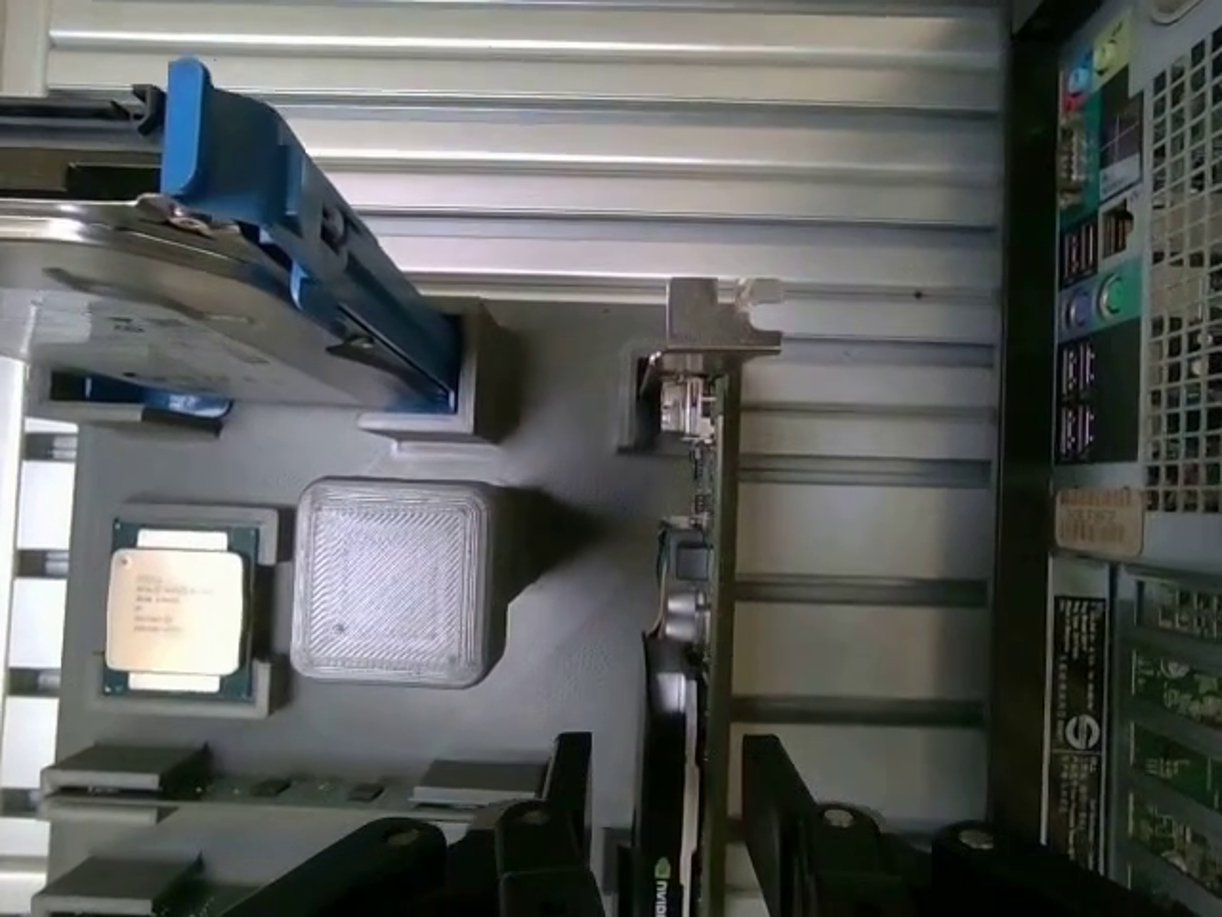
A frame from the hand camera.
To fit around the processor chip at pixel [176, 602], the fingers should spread 4.3 cm.
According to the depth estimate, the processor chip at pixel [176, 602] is 23.1 cm from the camera.
